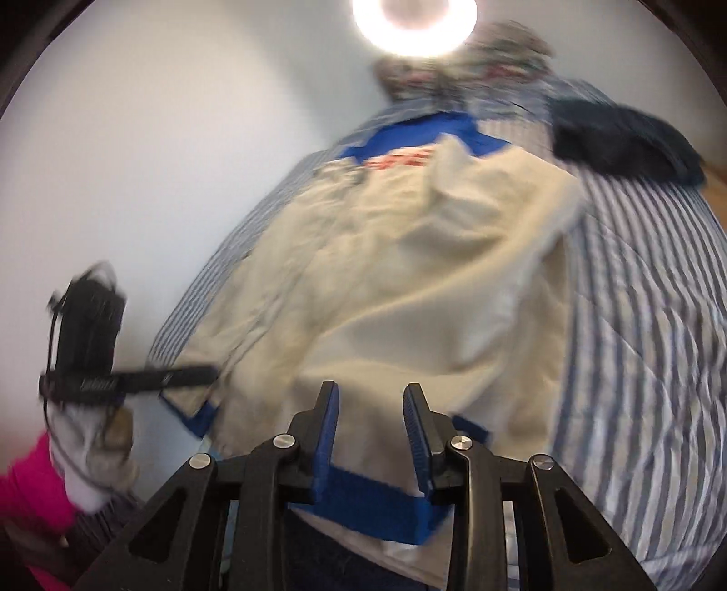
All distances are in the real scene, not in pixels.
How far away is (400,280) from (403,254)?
3.6 cm

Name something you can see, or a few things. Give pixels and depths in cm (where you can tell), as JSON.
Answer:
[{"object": "dark blue garment", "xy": [626, 136]}, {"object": "blue band", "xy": [373, 500]}, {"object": "sweatshirt", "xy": [400, 282], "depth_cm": 27.5}]

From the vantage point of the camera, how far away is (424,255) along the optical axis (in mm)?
284

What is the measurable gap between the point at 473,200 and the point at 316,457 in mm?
313

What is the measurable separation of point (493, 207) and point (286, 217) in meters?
0.362

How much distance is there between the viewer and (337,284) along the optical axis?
12.32 inches

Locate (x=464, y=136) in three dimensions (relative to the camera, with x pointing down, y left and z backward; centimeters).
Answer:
(-35.9, -20.4, -45.5)

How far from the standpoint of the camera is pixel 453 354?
0.627 ft

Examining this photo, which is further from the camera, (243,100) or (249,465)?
(243,100)

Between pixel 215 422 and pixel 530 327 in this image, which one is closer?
pixel 530 327

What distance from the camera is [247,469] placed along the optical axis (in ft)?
0.202

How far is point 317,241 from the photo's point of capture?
0.394 meters

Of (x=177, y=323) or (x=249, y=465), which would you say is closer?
(x=249, y=465)

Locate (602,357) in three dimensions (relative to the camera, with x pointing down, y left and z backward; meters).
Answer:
(0.030, -0.172, -0.145)

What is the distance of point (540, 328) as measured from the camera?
0.619 feet

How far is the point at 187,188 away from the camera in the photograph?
0.530 metres

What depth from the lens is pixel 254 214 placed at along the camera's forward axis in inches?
23.52

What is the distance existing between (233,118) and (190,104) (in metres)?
0.138
